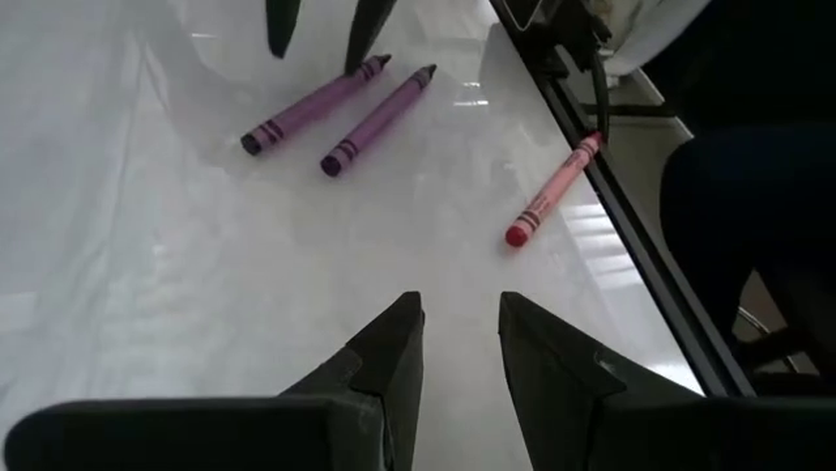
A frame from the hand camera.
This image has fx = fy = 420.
Q1. How far forward along the gripper's axis does the pink crayon seen at (558, 183) sit relative to the gripper's fingertips? Tell me briefly.
A1. Around 9.6 centimeters forward.

Q2. How much lateral travel brings the tool tip in line with the thin purple wax crayon seen at (318, 104)? Tell me briefly.
A2. About 5.6 centimeters to the left, I think.

Q3. With a tolerance of 2.2 centimeters, is the gripper pointed at the pink crayon seen at (558, 183)?
A3. no

